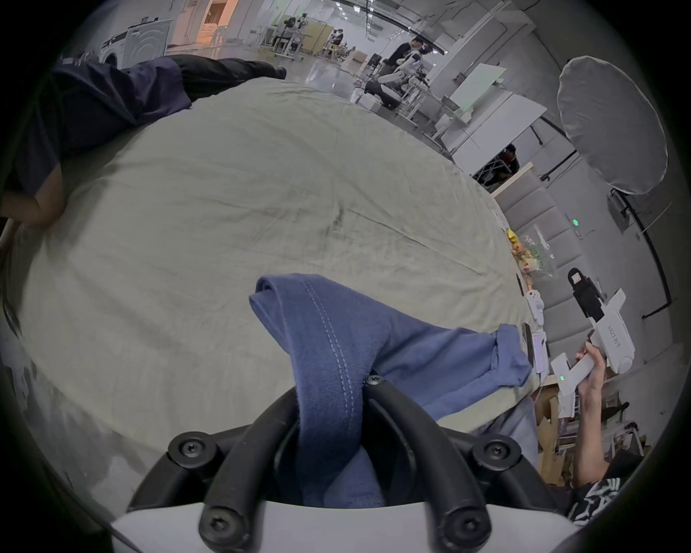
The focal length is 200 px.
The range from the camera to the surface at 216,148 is 28.2 centimetres.
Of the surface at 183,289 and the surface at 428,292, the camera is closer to the surface at 183,289.
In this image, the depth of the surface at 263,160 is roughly 31.7 centimetres.
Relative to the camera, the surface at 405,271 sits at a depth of 35.1 centimetres.
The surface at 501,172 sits 288.0 centimetres from the camera.
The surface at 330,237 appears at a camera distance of 30.7 centimetres.
